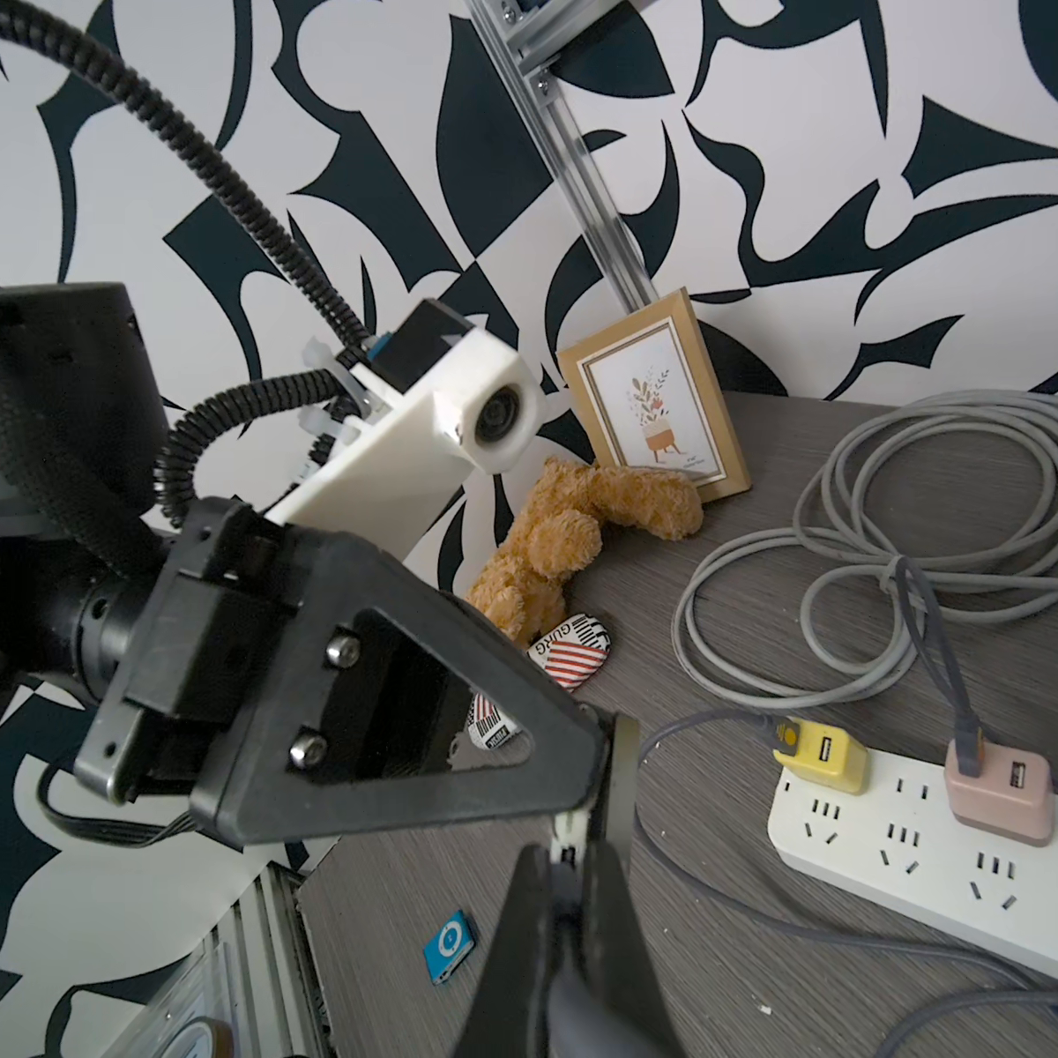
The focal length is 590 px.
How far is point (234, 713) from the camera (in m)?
0.131
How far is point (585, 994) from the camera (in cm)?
6.4
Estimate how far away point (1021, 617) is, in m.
0.382
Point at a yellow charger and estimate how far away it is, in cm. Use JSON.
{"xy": [818, 751], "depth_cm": 32.8}
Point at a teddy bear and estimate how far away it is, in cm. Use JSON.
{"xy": [577, 497], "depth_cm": 59.8}
